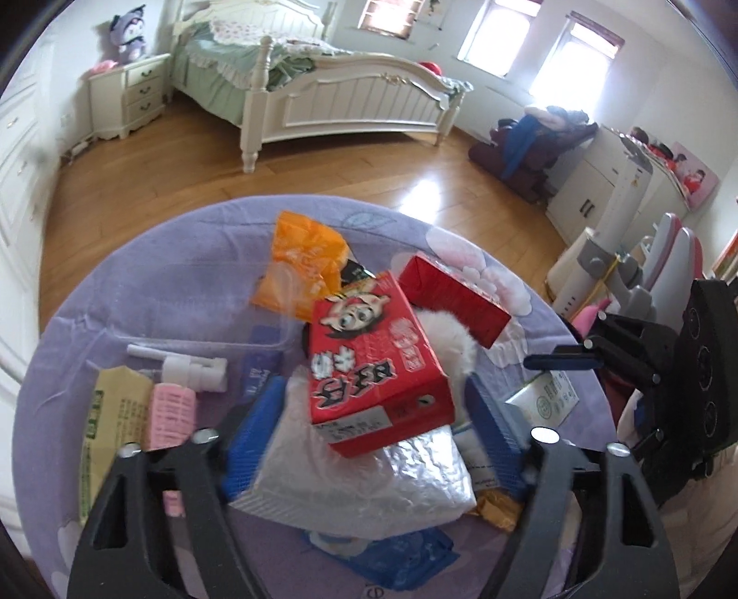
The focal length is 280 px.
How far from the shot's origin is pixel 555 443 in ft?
0.228

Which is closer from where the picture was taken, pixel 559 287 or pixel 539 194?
pixel 559 287

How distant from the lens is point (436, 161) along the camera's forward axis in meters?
2.008

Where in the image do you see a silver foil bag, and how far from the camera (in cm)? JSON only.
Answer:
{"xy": [364, 479], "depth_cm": 10.4}

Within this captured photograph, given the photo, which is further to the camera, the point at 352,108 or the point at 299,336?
the point at 352,108

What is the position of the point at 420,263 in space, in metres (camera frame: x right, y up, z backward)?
(0.036, 0.033, -0.205)

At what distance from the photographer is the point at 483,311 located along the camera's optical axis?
0.660ft

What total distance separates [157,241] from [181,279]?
5.2 centimetres

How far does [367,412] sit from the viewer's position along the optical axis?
3.73 inches

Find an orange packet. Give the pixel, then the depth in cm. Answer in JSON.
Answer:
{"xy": [305, 258], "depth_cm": 19.2}

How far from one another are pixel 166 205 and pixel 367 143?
1.447m

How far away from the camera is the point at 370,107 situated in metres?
1.468

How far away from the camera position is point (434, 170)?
1.865 m

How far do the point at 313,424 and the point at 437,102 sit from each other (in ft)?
8.117

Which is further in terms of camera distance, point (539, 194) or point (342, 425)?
point (539, 194)

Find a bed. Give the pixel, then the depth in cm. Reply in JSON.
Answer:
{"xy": [322, 92], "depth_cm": 115.3}

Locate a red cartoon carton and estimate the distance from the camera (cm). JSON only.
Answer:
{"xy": [378, 364], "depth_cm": 11.0}

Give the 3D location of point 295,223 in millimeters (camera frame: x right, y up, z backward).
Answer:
(-55, 62, -198)

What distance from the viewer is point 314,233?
194 millimetres

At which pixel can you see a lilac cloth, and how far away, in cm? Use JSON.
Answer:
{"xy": [138, 285], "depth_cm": 16.3}

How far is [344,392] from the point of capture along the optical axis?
0.335ft

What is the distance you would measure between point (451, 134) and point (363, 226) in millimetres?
3310
